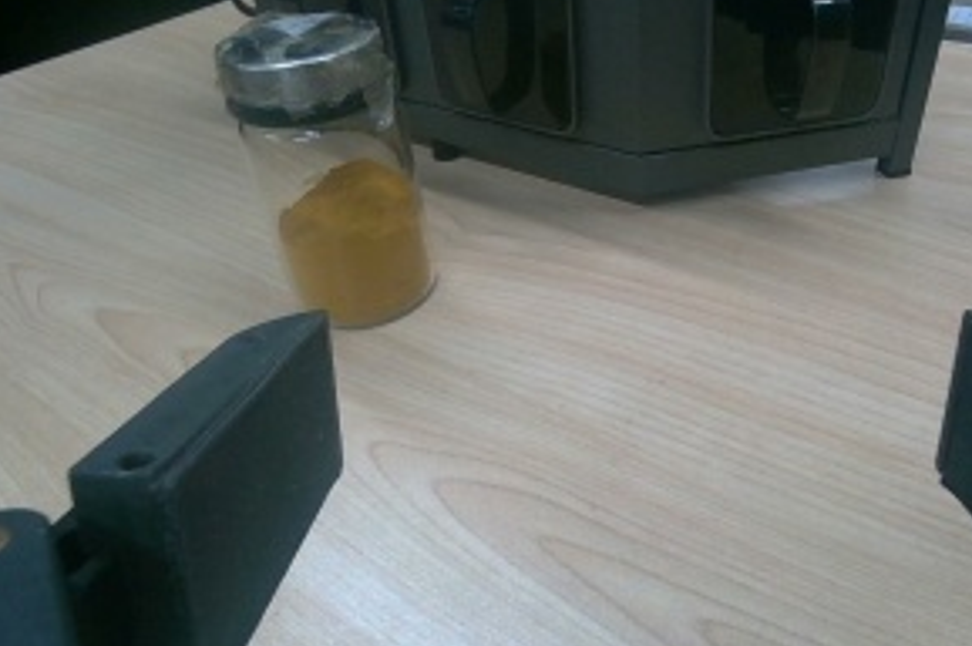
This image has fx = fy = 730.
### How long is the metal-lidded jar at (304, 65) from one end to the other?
117 millimeters

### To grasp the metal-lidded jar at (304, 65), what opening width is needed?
52 millimeters

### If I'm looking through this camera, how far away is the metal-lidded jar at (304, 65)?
229 millimeters

